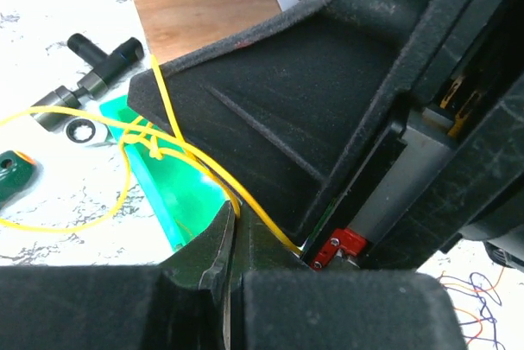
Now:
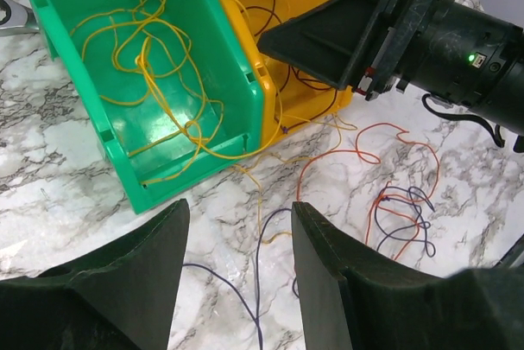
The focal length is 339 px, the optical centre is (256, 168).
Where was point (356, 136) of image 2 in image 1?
hidden
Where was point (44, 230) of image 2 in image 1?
hidden
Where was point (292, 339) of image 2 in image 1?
out of view
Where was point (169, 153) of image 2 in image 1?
hidden
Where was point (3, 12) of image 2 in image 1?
[90, 130]
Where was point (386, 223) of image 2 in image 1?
hidden
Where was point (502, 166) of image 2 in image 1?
out of view
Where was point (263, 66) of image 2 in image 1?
moved
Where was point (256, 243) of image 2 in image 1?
hidden
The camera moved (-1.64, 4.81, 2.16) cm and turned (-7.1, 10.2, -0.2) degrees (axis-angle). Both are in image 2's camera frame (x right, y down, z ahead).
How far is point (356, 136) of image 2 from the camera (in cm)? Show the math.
Same point in image 1: hidden, so can't triangulate
Estimated depth: about 40.3 cm
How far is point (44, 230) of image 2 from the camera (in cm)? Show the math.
Same point in image 1: hidden, so can't triangulate
Estimated depth: about 25.8 cm
